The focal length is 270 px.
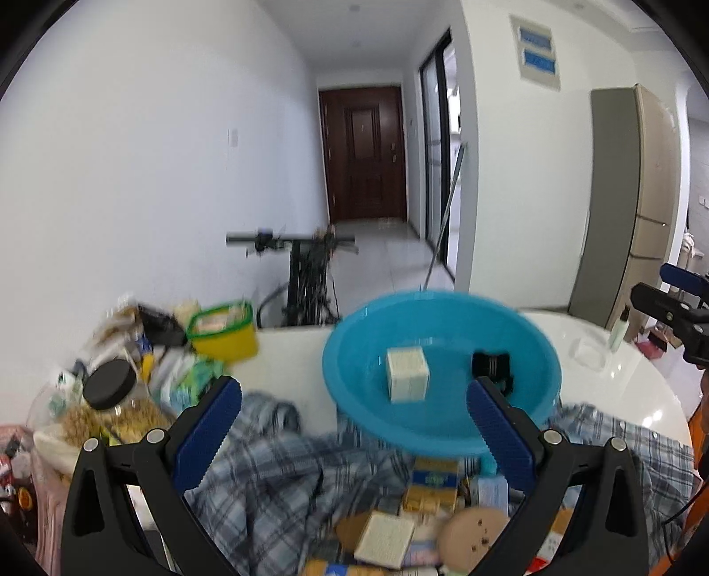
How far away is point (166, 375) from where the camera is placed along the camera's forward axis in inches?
15.09

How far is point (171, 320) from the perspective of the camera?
1.691 feet

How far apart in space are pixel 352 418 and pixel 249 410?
18.4 cm

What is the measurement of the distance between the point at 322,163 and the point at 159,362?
3.753 metres

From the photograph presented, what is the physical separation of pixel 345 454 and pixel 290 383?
18.7cm

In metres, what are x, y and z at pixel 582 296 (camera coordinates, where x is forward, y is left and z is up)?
(1.499, -1.698, 0.018)

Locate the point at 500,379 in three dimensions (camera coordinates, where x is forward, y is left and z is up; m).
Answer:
(0.382, -0.237, -0.131)

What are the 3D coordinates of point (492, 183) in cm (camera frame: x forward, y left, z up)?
(132.3, -80.3, 66.6)

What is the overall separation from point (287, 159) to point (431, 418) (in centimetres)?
213.1

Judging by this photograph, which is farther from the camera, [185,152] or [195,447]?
[185,152]

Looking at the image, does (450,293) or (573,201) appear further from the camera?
(573,201)

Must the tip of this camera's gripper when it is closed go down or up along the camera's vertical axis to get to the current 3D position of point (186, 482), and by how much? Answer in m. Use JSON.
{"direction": "down", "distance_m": 0.020}

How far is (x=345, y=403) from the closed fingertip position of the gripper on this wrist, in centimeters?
17.7

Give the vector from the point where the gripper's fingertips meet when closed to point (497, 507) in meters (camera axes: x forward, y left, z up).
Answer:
(0.071, -0.159, -0.195)

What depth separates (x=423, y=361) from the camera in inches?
15.28

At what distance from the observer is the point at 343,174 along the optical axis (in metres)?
3.795

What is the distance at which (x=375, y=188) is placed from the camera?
3904 millimetres

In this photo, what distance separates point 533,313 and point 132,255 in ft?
3.414

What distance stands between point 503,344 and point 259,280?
129.5cm

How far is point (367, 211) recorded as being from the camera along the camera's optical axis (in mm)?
4093

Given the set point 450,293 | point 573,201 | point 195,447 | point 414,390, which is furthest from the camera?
point 573,201

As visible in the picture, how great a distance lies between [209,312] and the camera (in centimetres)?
51.5

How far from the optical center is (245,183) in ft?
4.077

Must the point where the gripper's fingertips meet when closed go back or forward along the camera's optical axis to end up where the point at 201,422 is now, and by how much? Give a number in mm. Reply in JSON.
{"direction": "back", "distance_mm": 59}

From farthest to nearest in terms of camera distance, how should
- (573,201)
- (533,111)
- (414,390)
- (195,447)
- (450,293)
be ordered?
(573,201) > (533,111) > (450,293) > (414,390) > (195,447)

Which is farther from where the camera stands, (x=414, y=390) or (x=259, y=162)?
(x=259, y=162)

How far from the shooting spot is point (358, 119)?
3.342m
